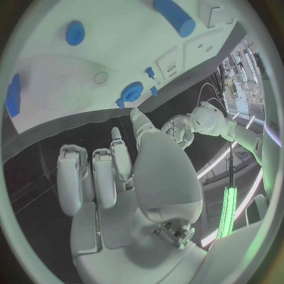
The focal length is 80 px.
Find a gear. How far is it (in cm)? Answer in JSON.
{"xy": [132, 93], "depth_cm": 17.8}
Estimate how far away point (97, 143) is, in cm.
72.3
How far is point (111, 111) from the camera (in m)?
0.252
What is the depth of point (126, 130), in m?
0.905
